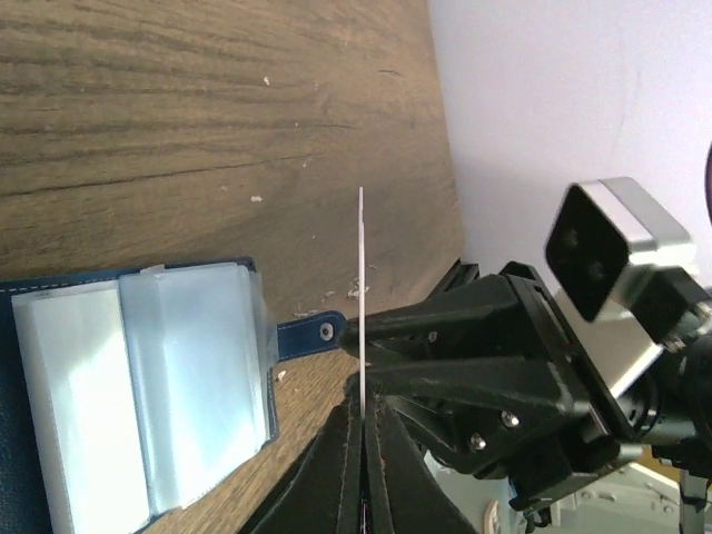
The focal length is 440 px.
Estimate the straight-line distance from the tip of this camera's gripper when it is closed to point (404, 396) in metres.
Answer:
0.087

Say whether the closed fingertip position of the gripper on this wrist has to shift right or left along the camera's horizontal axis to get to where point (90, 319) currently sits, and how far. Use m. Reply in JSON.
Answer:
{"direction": "left", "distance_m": 0.094}

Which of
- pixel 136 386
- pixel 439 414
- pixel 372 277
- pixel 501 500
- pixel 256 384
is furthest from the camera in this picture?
pixel 501 500

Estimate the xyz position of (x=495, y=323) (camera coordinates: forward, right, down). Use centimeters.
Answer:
(20.0, 6.2, 2.4)

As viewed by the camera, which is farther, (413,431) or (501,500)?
(501,500)

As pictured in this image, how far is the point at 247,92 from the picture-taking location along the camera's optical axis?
25.3 centimetres

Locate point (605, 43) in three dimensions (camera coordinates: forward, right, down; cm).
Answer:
(58.3, 33.2, -30.7)

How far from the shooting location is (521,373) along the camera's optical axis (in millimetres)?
165

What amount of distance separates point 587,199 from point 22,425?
205mm

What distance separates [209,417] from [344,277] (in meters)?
0.167

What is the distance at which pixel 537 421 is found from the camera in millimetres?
162

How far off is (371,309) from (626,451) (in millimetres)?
237

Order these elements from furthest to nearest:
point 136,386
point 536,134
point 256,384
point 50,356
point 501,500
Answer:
1. point 501,500
2. point 536,134
3. point 256,384
4. point 136,386
5. point 50,356

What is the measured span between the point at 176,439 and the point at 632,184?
0.666 feet

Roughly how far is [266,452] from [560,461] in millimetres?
152

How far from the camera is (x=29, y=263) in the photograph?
14.5 cm

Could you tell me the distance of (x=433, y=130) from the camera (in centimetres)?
58.5

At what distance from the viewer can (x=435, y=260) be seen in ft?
1.809

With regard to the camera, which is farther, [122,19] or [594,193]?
[122,19]

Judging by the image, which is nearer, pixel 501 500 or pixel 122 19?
pixel 122 19

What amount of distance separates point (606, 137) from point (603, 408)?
0.567m

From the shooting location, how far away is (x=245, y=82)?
0.252m

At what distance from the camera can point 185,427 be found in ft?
0.592

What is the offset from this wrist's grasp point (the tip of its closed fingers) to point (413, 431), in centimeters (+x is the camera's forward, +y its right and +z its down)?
(8.6, 2.1, 3.2)

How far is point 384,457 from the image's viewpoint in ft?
0.217

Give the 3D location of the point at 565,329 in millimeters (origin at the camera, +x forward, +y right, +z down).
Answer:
(193, 91, 26)

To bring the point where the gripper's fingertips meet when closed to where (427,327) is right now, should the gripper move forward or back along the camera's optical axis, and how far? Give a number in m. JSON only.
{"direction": "forward", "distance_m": 0.091}
